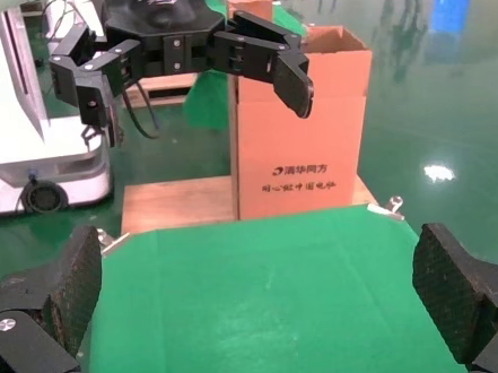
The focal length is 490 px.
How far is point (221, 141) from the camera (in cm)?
257.0
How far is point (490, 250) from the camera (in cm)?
174.1
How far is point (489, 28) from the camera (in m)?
3.692
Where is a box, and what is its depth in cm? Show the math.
Location: (294, 153)
Edge pixels: (230, 124), (362, 120)
Size in the image = √((362 - 230)² + (124 - 120)²) = 132 px
Physical size ≈ 38.8 cm
Depth = focal length · physical size / size in the image = 490 · 38.8 / 132 = 144.0 cm
